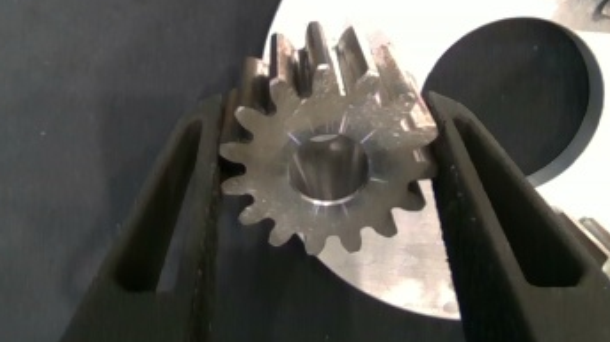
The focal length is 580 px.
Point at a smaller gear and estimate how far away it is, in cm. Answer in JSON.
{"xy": [337, 130], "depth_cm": 10.6}
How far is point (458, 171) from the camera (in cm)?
9.6
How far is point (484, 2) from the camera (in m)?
0.149
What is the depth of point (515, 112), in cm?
16.4
